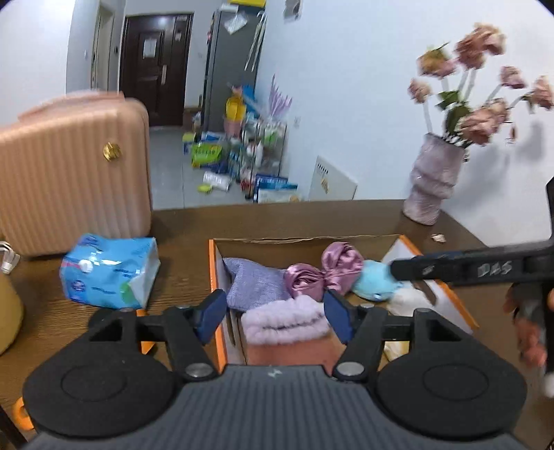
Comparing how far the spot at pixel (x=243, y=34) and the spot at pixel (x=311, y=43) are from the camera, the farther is the spot at pixel (x=243, y=34).
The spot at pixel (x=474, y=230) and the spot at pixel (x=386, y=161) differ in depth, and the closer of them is the spot at pixel (x=474, y=230).
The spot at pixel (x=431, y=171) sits 0.565 m from the camera.
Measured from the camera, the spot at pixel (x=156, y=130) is 3.839 m away.
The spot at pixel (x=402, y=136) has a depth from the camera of 0.943 m.
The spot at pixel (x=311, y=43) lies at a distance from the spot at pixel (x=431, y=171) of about 1.470 m.
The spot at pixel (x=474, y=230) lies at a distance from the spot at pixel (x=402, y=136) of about 0.496 m.
